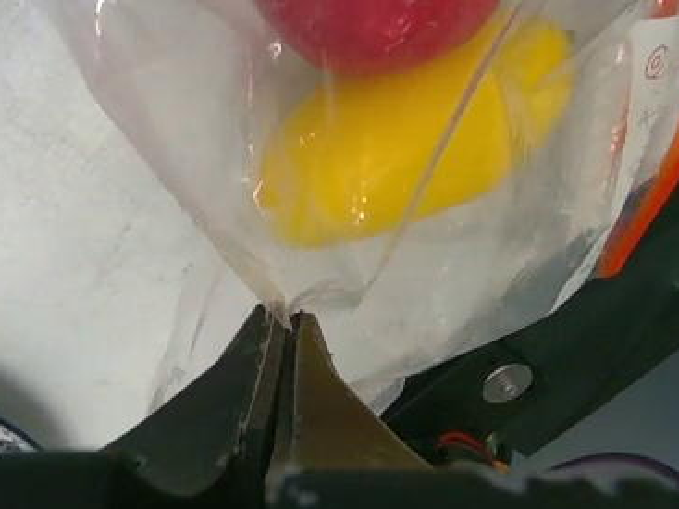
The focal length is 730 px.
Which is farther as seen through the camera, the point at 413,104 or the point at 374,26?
the point at 413,104

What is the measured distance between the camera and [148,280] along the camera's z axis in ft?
1.001

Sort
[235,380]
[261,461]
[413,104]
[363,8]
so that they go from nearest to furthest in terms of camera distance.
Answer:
[261,461] → [235,380] → [363,8] → [413,104]

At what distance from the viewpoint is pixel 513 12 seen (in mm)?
257

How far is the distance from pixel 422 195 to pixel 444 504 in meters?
0.207

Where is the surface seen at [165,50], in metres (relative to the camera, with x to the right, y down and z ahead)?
(-0.059, -0.069, 0.243)

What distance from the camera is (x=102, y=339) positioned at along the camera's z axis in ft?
1.043

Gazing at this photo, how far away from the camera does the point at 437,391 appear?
0.397 m

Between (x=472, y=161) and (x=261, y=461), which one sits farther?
(x=472, y=161)

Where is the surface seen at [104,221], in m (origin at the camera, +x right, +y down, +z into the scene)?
(-0.092, -0.013, 0.282)

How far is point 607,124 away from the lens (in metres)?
0.310

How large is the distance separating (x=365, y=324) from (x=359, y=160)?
13.9 centimetres

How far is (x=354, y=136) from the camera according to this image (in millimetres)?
228

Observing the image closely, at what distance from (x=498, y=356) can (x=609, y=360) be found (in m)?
0.079

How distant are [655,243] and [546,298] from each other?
6.2cm

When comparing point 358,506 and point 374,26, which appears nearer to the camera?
point 358,506

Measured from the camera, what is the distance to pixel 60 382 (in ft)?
1.071

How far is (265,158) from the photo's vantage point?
0.254m

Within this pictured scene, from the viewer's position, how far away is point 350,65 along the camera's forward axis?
0.210 m

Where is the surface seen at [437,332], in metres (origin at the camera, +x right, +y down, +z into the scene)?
(0.049, 0.039, 0.371)

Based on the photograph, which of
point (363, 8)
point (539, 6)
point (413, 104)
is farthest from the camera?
point (539, 6)

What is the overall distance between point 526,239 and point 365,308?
0.082 meters

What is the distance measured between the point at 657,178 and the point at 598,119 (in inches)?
1.90
